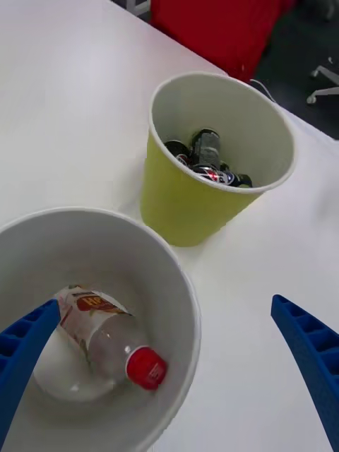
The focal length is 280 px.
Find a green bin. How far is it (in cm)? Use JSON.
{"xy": [183, 205], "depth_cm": 37.7}
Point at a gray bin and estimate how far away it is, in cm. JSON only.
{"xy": [180, 296], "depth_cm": 26.5}
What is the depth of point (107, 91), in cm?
64.6
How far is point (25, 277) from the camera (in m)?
0.29
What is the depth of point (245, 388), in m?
0.43
